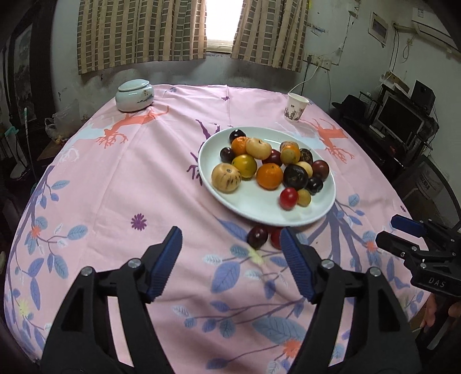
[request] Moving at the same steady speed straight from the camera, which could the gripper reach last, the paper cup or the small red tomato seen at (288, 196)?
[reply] the paper cup
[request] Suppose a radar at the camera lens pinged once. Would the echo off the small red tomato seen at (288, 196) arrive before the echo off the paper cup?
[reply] yes
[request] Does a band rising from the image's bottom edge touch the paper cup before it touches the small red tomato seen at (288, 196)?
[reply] no
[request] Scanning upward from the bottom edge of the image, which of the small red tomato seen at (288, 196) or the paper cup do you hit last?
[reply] the paper cup
